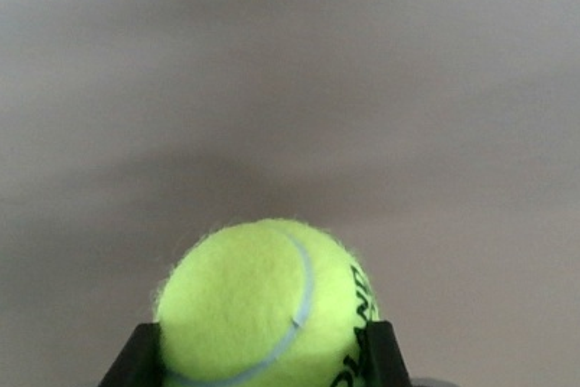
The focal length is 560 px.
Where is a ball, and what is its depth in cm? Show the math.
Position in the image: (266, 306)
Endpoints: (161, 358), (361, 339)
Apparent size = √((361 − 161)² + (358 − 339)²) = 201 px
Actual size ≈ 5.2 cm
Depth = focal length × actual size ÷ apparent size = 560 × 5.2 ÷ 201 = 14.5 cm
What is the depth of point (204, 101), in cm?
26.9
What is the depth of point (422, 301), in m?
0.309
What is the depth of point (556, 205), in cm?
28.1
